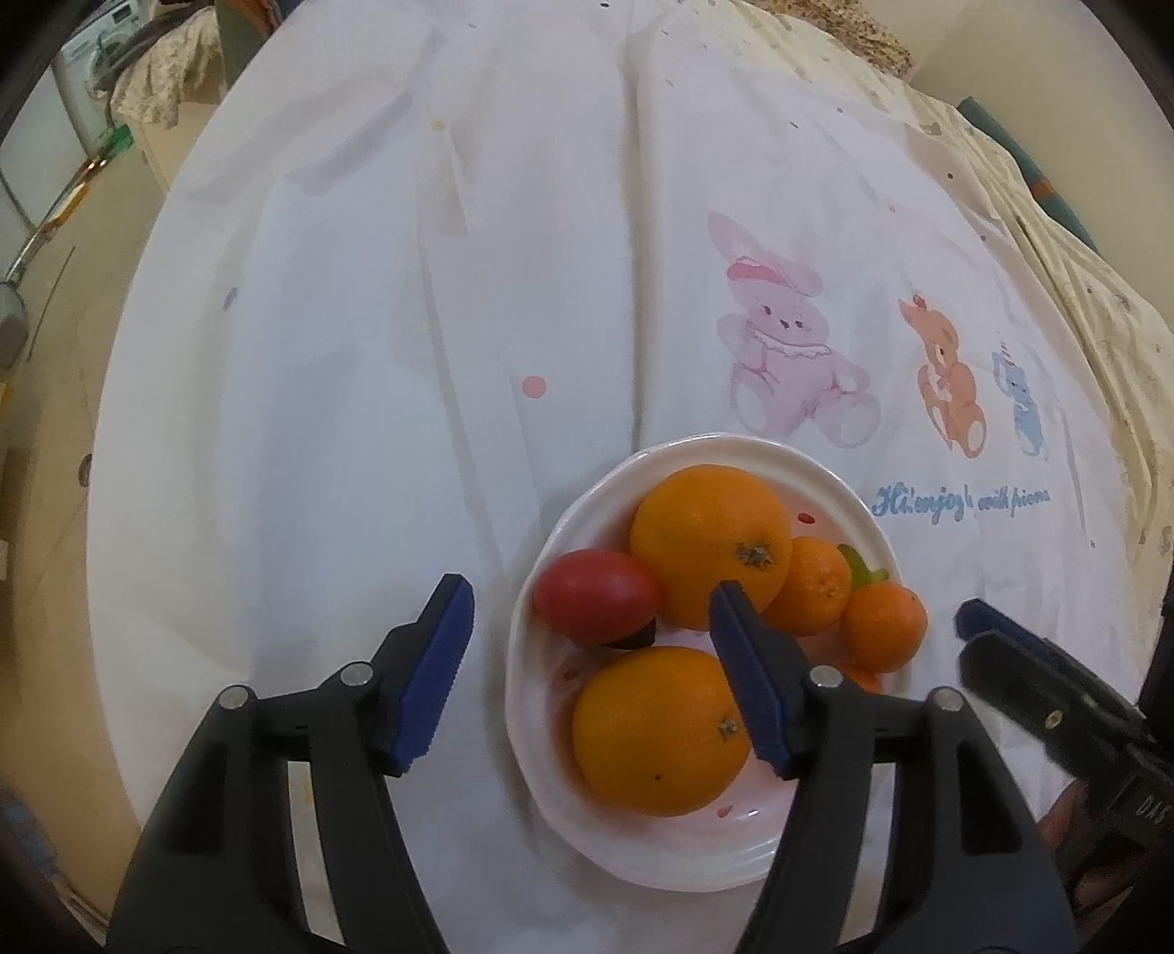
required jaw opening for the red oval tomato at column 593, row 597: 4.2 centimeters
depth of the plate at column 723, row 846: 13.6 centimeters
